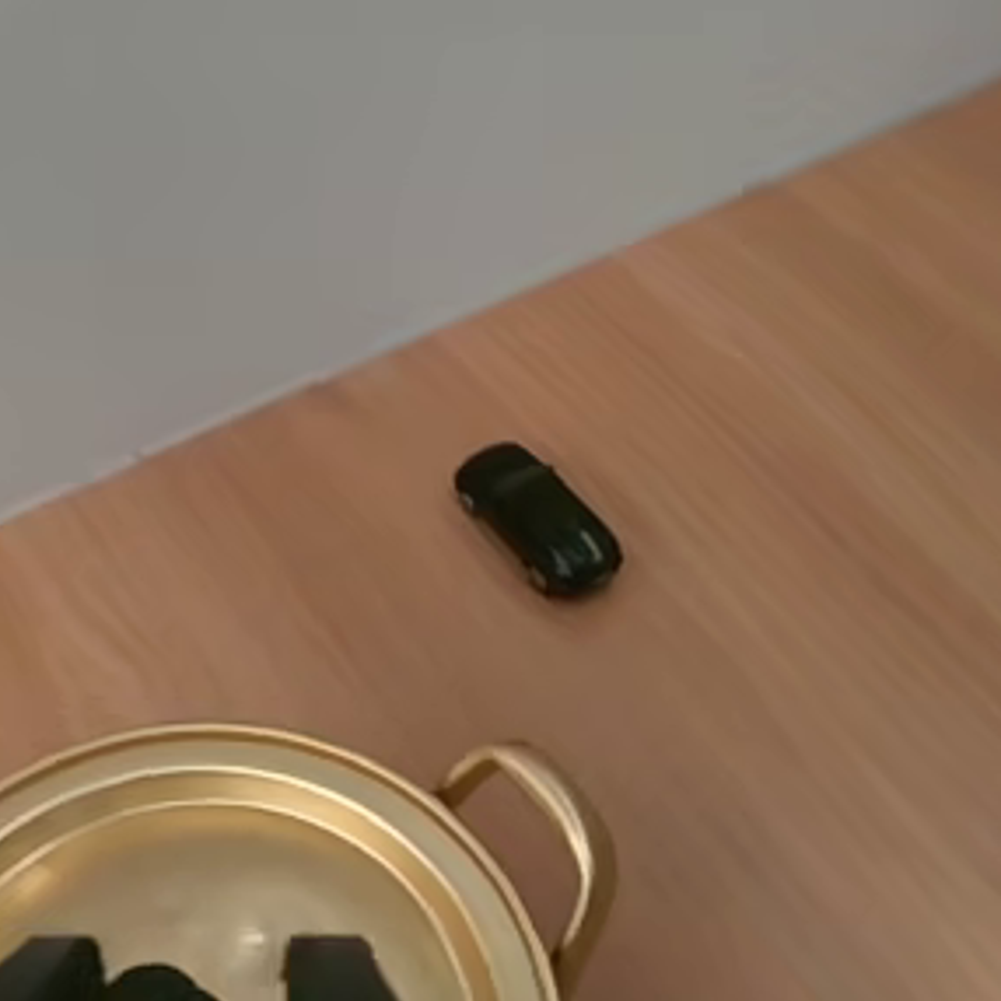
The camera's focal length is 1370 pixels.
To bring the golden pot seen at (x=183, y=845) to the small black toy car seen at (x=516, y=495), is the motion to the right or to the left in the image?
Right.
I need to know whether the small black toy car is too wide for fingers that open to 43 millimeters. Is it?
No.
To bring the golden pot seen at (x=183, y=845) over to the small black toy car, does the robot need to move it down or up in the image?
Up.
